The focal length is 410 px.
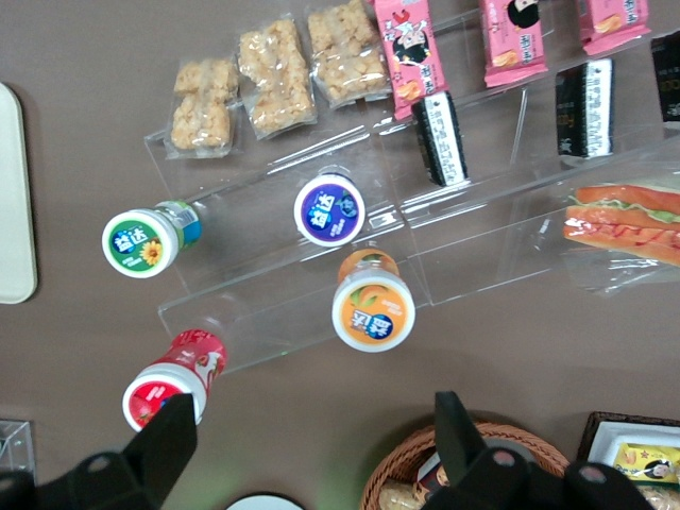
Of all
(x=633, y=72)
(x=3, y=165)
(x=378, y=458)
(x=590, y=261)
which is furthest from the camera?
(x=378, y=458)

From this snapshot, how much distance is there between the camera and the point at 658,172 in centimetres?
30.9

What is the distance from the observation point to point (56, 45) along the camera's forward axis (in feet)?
1.458

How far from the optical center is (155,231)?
0.318 meters

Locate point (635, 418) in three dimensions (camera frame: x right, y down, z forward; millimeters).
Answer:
(387, 216, 538)

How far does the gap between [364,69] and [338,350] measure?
330 mm

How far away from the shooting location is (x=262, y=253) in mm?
497

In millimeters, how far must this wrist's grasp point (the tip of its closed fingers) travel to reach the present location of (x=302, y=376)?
397

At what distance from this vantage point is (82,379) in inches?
21.35

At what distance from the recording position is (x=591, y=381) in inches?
20.91

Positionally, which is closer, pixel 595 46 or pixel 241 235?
pixel 595 46

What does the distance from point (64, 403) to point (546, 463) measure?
0.638 metres

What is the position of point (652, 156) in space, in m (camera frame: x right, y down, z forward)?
(0.246, -0.079, 0.323)

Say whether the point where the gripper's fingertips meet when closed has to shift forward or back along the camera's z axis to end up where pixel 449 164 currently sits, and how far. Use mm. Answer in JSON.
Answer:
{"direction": "forward", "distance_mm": 176}

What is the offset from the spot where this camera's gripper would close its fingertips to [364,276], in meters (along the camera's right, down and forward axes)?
(0.023, -0.040, 0.112)

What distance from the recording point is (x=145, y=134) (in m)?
0.466

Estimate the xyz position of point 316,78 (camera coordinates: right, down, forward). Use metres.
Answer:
(-0.029, -0.181, 0.416)

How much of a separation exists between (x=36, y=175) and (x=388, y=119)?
417 millimetres

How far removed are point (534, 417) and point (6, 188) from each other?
722 millimetres

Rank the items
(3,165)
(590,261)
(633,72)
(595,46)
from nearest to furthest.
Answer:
1. (590,261)
2. (595,46)
3. (633,72)
4. (3,165)

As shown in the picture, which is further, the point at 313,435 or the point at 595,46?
the point at 313,435

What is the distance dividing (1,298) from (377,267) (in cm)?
50.6

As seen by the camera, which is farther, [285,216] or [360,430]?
[360,430]

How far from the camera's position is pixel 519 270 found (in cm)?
40.4

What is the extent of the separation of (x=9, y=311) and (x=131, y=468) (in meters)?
0.563

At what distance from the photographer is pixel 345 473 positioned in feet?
1.871

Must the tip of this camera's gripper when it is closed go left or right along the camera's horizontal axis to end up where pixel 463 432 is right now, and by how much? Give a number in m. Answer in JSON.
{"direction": "right", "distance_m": 0.042}
